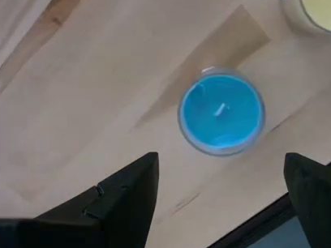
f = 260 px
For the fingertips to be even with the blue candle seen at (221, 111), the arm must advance 2.2 in.
